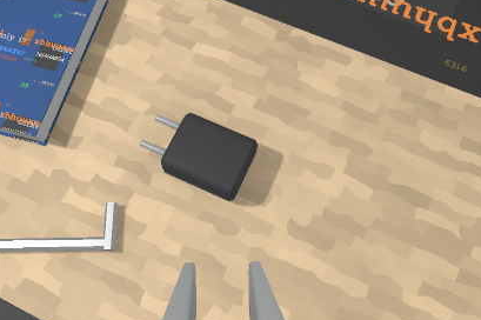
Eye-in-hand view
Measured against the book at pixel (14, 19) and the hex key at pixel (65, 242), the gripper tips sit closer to the hex key.
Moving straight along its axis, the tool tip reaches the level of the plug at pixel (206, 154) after 131 millimetres.
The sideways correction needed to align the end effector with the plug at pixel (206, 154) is 8 millimetres to the left.
